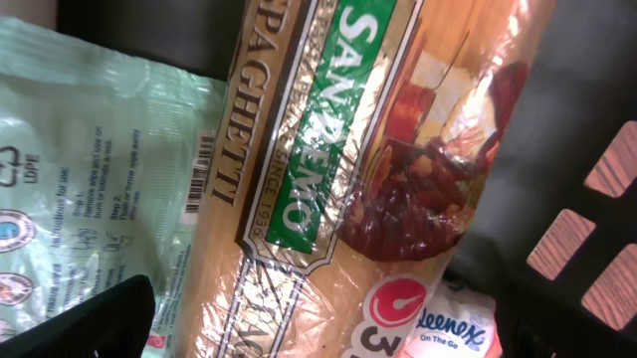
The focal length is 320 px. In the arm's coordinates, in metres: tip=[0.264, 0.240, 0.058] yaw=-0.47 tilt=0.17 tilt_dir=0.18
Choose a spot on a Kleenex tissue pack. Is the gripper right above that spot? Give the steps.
Kleenex tissue pack: pixel (453, 323)
Spot straight below the gripper: (316, 294)
Error right in the picture ≈ 0.051 m
Error up in the picture ≈ -0.026 m
Picture right, in the arm's axes = (cos(yaw), sin(yaw)) = (cos(-0.47), sin(-0.47)) = (0.892, -0.453)
Picture up, in the arm's axes = (-sin(yaw), cos(yaw)) = (0.453, 0.892)
Move = error right × picture right + error up × picture up = 0.051 × (0.892, -0.453) + (-0.026) × (0.453, 0.892) = (0.034, -0.046) m
Goal = tip + move = (0.264, 0.240) + (0.034, -0.046) = (0.298, 0.194) m
Distance to move = √(0.034² + (-0.046)²) = 0.057 m
Lined up (within 0.02 m)? 0.057 ≥ 0.02, so no
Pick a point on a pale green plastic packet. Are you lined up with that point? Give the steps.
Pale green plastic packet: pixel (90, 169)
Spot straight below the gripper: (316, 294)
Error right in the picture ≈ -0.055 m
Error up in the picture ≈ 0.039 m
Picture right, in the arm's axes = (cos(yaw), sin(yaw)) = (cos(-0.47), sin(-0.47)) = (0.892, -0.453)
Picture up, in the arm's axes = (-sin(yaw), cos(yaw)) = (0.453, 0.892)
Move = error right × picture right + error up × picture up = -0.055 × (0.892, -0.453) + 0.039 × (0.453, 0.892) = (-0.031, 0.060) m
Goal = tip + move = (0.264, 0.240) + (-0.031, 0.060) = (0.233, 0.300) m
Distance to move = √((-0.031)² + 0.060²) = 0.068 m
Lined up (within 0.02 m)? 0.068 ≥ 0.02, so no
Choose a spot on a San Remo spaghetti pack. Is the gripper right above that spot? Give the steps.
San Remo spaghetti pack: pixel (338, 169)
Spot straight below the gripper: (316, 294)
Error right in the picture ≈ 0.006 m
Error up in the picture ≈ 0.038 m
Picture right, in the arm's axes = (cos(yaw), sin(yaw)) = (cos(-0.47), sin(-0.47)) = (0.892, -0.453)
Picture up, in the arm's axes = (-sin(yaw), cos(yaw)) = (0.453, 0.892)
Move = error right × picture right + error up × picture up = 0.006 × (0.892, -0.453) + 0.038 × (0.453, 0.892) = (0.023, 0.031) m
Goal = tip + move = (0.264, 0.240) + (0.023, 0.031) = (0.287, 0.271) m
Distance to move = √(0.023² + 0.031²) = 0.039 m
Lined up (within 0.02 m)? 0.039 ≥ 0.02, so no
